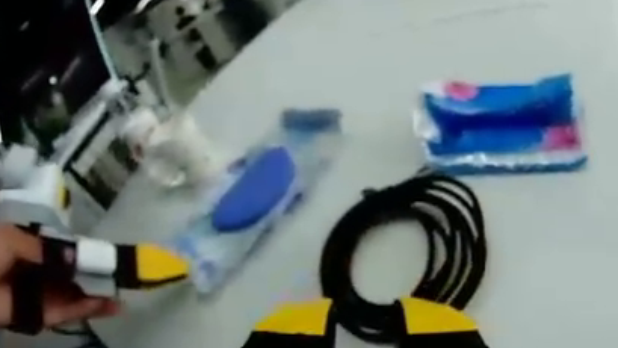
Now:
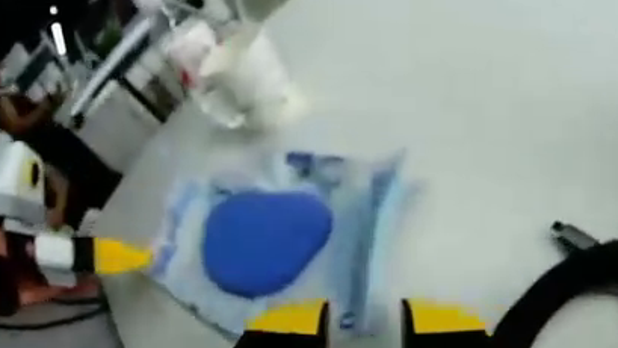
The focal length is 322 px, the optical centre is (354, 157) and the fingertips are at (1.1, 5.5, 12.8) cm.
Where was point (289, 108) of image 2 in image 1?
[211, 164]
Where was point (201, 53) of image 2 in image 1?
[148, 131]
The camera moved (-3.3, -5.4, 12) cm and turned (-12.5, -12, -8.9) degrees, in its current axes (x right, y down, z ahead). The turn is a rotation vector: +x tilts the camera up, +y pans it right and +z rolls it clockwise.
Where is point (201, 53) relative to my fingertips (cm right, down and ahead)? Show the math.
Match in image 1: (148, 131)
Lens distortion: too large to triangulate
Depth ≈ 26.5 cm
Right of the camera ≈ -14.2 cm
Down from the camera ≈ -9.7 cm
Offset = (right, down, depth) − fingertips = (-14.2, -9.7, 26.5) − (1.1, 5.5, 12.8) = (-15.3, -15.2, 13.7) cm
Between the fingers? no
